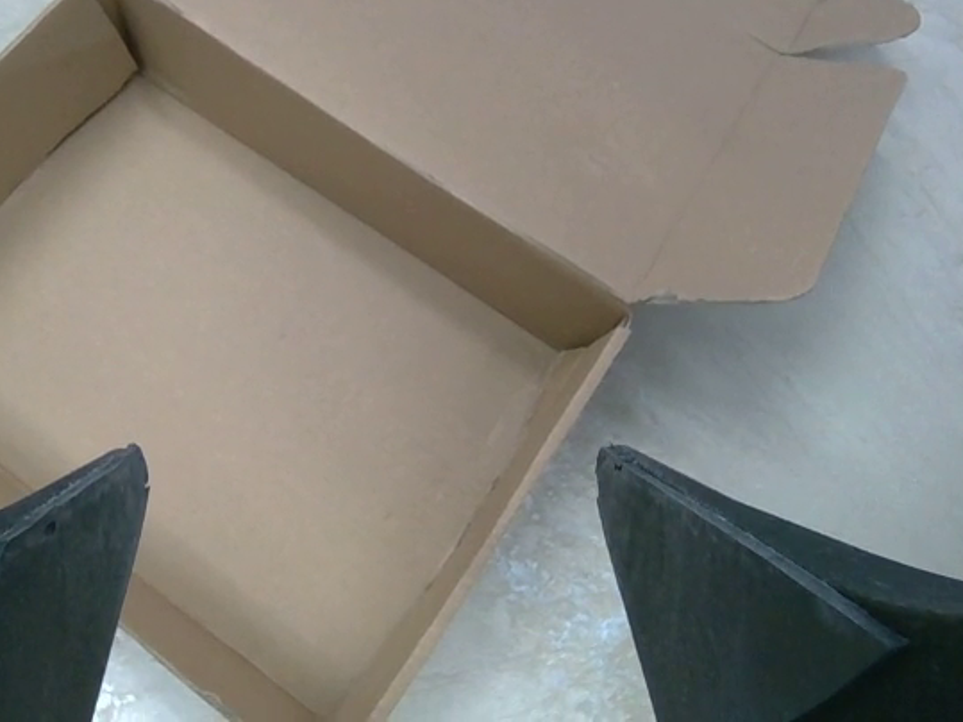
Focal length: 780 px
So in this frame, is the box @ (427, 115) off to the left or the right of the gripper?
right

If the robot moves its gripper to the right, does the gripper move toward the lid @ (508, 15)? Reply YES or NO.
YES

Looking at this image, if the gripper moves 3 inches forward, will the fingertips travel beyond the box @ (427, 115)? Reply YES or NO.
NO

